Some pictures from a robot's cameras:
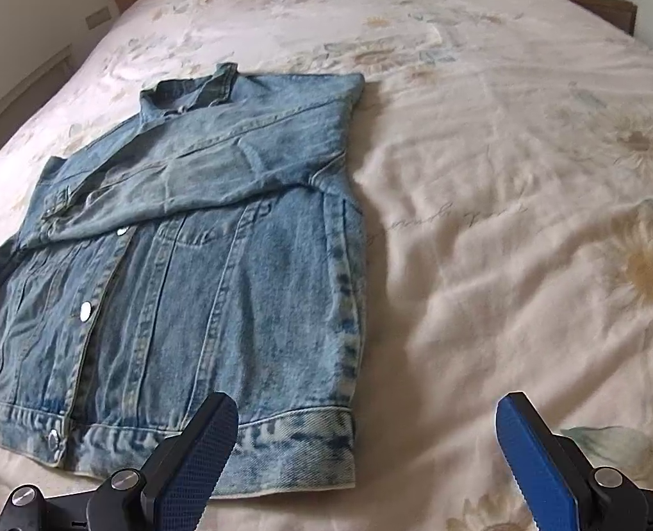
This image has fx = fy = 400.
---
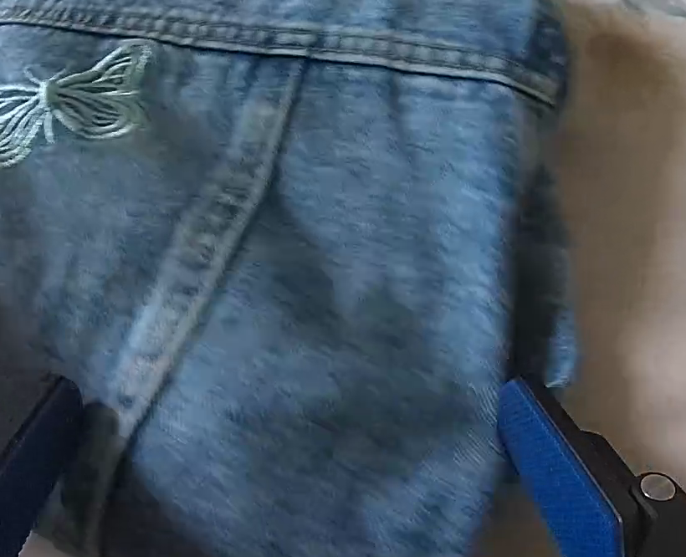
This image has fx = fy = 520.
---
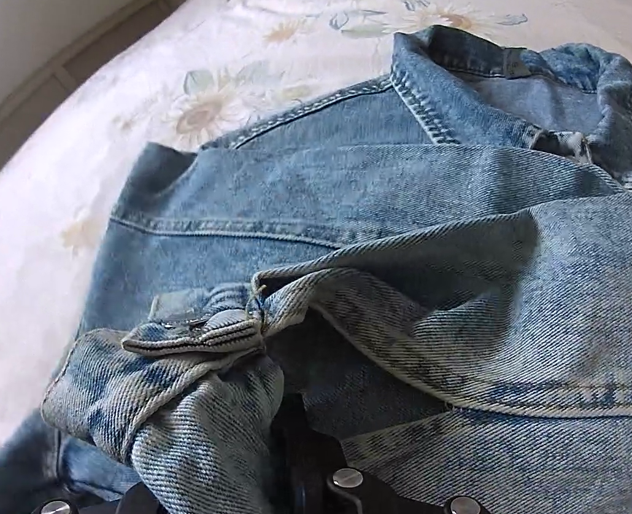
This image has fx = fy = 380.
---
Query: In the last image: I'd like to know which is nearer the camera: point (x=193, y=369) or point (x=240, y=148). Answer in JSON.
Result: {"answer": "point (x=193, y=369)"}
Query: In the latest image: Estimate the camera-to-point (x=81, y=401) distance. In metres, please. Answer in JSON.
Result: {"answer_m": 0.079}
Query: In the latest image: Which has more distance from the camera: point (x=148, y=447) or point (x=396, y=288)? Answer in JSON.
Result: {"answer": "point (x=396, y=288)"}
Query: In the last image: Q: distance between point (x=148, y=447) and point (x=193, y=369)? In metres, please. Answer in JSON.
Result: {"answer_m": 0.023}
